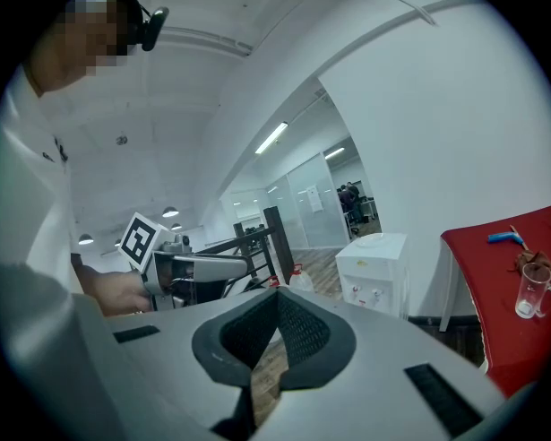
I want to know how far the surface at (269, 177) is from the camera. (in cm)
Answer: Approximately 396.0 cm.
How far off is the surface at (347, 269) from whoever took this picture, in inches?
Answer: The depth is 22.6 in.
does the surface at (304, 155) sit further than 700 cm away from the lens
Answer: No
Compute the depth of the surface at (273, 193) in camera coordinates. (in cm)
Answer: I'd say 405.0 cm.
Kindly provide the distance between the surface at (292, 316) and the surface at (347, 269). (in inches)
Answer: Somewhere around 24.1 in.
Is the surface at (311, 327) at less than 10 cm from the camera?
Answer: Yes
